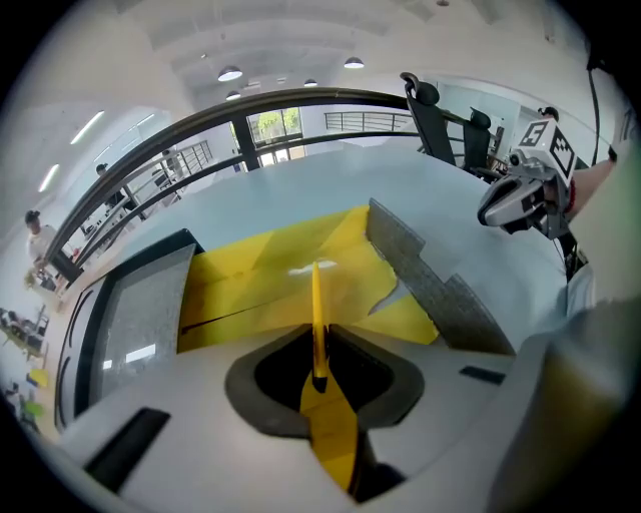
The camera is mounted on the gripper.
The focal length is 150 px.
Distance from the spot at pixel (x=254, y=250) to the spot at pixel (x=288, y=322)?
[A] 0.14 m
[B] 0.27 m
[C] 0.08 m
[C] 0.08 m
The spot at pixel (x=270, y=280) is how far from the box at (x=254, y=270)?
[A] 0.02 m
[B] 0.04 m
[A] 0.02 m
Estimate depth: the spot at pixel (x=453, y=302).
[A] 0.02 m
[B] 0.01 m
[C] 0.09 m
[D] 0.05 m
[C] 0.09 m
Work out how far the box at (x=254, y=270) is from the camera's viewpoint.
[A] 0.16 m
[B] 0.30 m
[A] 0.16 m
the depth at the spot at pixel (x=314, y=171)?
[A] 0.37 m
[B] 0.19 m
[A] 0.37 m
